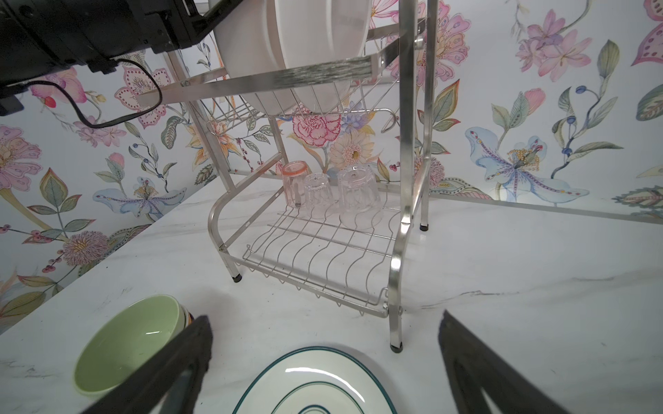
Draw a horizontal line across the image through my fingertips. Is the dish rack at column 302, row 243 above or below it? above
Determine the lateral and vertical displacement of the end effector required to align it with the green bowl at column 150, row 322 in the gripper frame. left 25.1cm and down 22.4cm
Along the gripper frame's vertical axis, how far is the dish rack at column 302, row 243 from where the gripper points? down 22.5cm
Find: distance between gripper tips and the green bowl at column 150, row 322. about 37.6cm
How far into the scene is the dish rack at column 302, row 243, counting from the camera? about 50.3cm
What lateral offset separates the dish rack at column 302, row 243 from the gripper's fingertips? left 3.9cm
